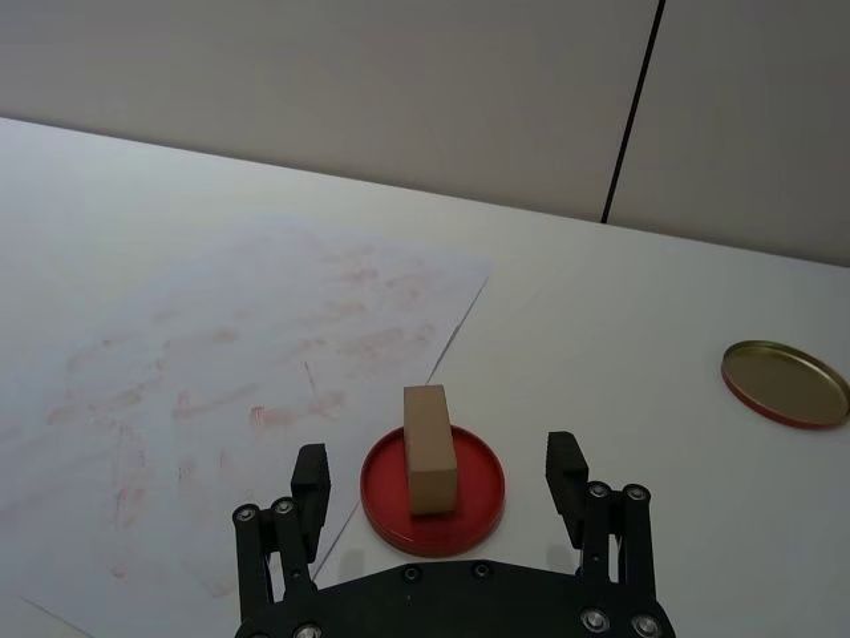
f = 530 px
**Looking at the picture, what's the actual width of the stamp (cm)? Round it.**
2 centimeters

